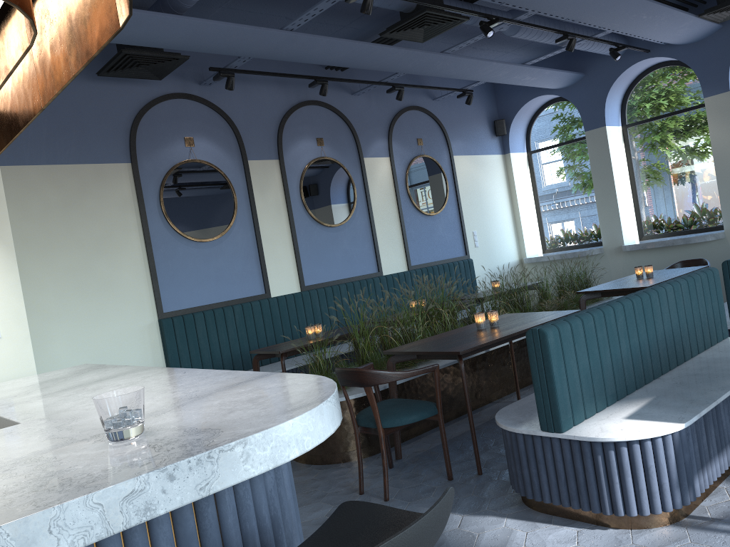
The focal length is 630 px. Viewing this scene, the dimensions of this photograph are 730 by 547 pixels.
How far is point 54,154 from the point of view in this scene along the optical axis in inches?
221

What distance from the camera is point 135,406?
54.5 inches

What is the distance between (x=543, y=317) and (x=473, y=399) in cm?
101

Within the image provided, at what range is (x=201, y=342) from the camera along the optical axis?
248 inches

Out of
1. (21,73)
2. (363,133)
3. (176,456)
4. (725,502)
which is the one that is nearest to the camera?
(176,456)

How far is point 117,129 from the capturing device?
6.02 metres

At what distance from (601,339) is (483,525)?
3.65 ft

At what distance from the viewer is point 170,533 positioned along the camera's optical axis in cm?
135

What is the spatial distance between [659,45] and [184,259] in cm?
654

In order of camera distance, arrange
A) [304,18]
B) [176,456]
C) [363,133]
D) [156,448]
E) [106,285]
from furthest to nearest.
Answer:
[363,133] → [106,285] → [304,18] → [156,448] → [176,456]

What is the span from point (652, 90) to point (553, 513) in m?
7.44

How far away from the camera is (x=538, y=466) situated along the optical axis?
309cm

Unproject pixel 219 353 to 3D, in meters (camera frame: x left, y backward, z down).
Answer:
(1.47, -6.42, 0.81)

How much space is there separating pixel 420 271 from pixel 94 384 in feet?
20.8

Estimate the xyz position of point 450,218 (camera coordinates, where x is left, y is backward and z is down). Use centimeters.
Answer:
(-124, -911, -80)

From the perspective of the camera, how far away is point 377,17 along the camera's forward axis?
6.69 m

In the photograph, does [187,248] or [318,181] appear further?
[318,181]

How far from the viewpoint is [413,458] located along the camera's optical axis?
4333 millimetres

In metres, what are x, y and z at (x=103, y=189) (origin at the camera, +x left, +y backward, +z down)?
(2.43, -5.88, -0.79)

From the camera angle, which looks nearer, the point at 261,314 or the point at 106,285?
the point at 106,285

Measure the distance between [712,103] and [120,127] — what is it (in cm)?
689

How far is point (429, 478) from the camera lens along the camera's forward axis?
3.90m

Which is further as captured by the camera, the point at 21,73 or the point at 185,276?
the point at 185,276
